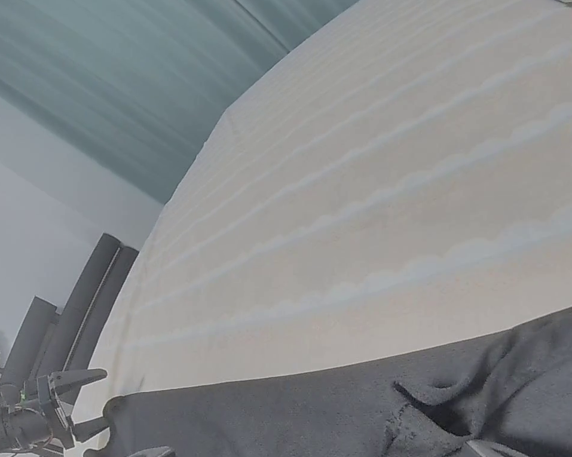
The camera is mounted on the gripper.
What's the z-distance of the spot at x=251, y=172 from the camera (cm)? The camera is 50.1cm from the spot at x=251, y=172.
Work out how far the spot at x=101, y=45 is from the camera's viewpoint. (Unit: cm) I'd estimate 148.0cm.
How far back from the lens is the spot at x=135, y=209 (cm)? Close to 231.4cm.
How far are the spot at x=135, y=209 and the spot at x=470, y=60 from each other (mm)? It's about 2451mm.
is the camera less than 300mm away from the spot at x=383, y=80 No.
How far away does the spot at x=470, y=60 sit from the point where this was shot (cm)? Approximately 25.3cm.
